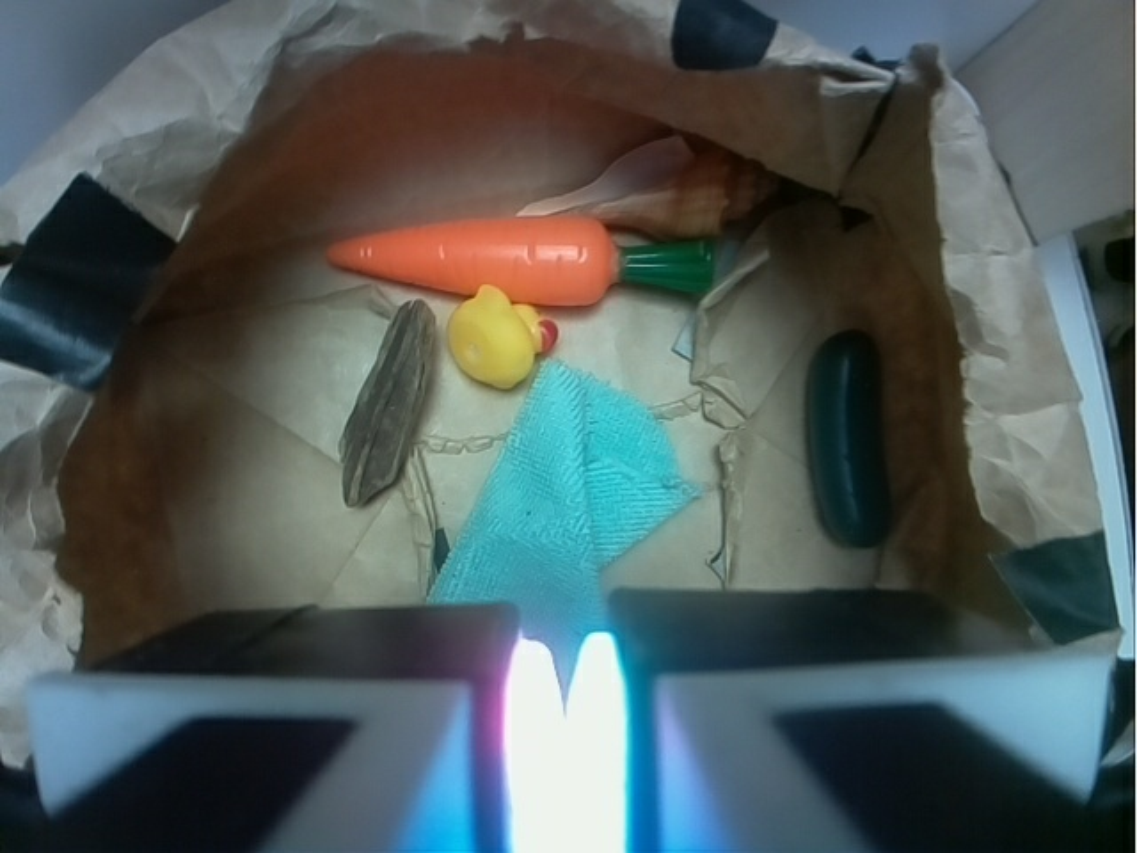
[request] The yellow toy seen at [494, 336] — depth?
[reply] 7.1in
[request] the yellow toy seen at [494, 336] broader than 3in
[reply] No
